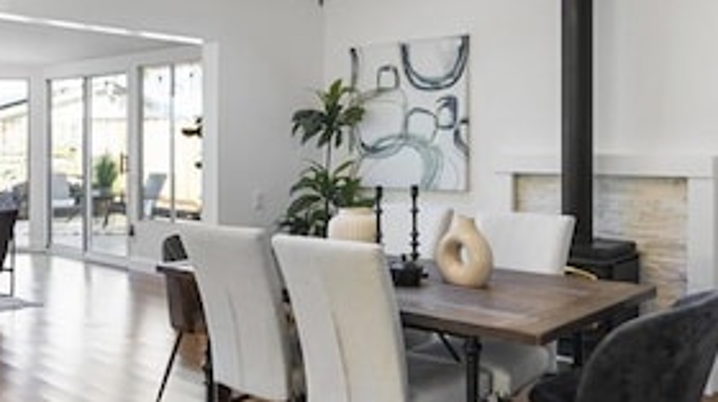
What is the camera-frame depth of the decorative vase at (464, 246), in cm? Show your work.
Edge pixels: (463, 215), (463, 287)
Real size across the view ≈ 27.5 cm
Apparent size = 287 - 215 = 72 px
Focal length ≈ 780 px
Depth = focal length * real size / apparent size = 780 * 27.5 / 72 = 297.9 cm
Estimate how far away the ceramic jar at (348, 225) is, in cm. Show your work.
Edge pixels: (327, 225), (377, 225)
Real size across the view ≈ 20.0 cm
Apparent size = 377 - 327 = 50 px
Depth = focal length * real size / apparent size = 780 * 20.0 / 50 = 312.0 cm
